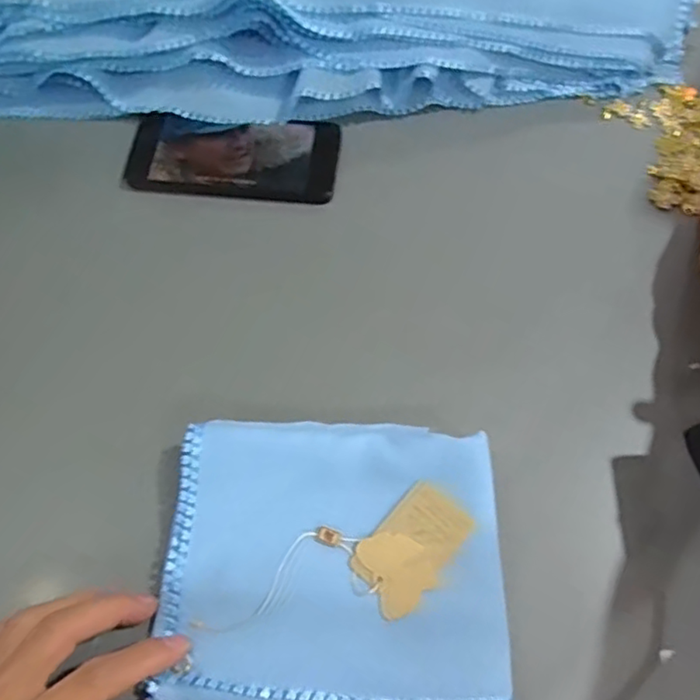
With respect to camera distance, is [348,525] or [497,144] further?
[497,144]

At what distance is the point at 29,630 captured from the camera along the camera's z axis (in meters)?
0.310

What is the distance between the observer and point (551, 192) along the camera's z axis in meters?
0.489

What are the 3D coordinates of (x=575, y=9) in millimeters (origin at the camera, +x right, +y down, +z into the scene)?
(181, -273, 484)

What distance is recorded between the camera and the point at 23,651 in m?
0.301

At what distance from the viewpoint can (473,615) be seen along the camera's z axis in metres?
0.323

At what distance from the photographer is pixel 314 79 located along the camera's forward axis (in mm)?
476

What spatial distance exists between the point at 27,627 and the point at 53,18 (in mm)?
426

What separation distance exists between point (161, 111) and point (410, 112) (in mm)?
208

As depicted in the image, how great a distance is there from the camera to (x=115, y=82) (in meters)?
0.497

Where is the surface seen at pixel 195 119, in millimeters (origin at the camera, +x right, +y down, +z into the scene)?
(-129, -191, 500)

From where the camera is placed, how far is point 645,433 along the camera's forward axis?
0.393m

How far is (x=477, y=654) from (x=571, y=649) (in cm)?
6.3

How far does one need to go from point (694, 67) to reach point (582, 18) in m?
0.125

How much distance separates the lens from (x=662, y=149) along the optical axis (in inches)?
19.40

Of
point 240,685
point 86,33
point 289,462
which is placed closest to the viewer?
point 240,685

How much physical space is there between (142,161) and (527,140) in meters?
0.318

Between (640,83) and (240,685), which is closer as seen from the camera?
(240,685)

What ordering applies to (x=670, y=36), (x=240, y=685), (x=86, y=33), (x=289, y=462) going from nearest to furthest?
(x=240, y=685)
(x=289, y=462)
(x=86, y=33)
(x=670, y=36)

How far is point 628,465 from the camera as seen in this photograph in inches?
15.15

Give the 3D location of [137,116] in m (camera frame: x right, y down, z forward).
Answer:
(-0.177, -0.195, 0.501)

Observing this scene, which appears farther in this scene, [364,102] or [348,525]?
[364,102]

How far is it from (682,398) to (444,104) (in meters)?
0.298
